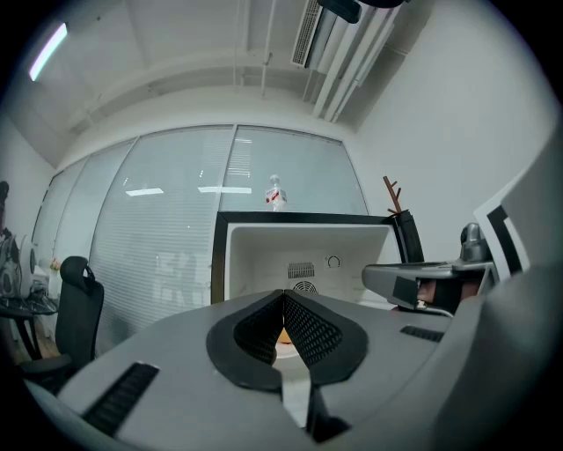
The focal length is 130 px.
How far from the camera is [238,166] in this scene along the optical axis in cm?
85.1

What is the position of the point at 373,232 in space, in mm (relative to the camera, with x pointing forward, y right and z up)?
(284, 217, -19)

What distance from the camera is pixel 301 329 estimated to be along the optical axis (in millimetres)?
80

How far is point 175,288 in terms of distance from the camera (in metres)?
0.533

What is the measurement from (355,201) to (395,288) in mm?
1005

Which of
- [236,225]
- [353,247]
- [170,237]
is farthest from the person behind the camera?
[170,237]

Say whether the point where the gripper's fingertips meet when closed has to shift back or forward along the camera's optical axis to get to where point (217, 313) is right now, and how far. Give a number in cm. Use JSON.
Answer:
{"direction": "back", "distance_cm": 4.2}

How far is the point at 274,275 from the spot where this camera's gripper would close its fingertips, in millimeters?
294

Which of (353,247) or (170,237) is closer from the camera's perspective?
(353,247)

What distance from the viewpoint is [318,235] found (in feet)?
0.927

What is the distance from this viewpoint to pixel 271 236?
0.260 m

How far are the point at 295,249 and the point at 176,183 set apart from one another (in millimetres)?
878

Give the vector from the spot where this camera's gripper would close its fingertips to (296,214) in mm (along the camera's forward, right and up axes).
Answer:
(128, 15, 72)

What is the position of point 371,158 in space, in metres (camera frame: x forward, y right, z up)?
(1.144, 0.914, 0.684)

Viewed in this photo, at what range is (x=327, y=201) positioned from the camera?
89.0 cm

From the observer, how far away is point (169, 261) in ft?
1.870

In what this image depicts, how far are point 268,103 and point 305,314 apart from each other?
1.858 meters

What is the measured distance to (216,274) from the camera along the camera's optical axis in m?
0.180

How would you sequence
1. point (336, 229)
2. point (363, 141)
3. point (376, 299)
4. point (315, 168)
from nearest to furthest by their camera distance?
point (336, 229)
point (376, 299)
point (315, 168)
point (363, 141)

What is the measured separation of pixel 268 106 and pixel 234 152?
86.8cm

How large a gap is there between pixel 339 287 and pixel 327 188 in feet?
2.366

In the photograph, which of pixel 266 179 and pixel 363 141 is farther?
pixel 363 141

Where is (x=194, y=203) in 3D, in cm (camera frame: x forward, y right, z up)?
(70.0, -52.6, 12.5)

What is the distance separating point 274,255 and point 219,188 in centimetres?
60.7

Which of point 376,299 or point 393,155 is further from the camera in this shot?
point 393,155

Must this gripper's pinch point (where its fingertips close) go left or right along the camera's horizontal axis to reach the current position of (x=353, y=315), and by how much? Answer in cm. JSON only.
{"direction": "right", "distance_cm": 3.2}

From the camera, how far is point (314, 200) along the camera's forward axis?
34.24 inches
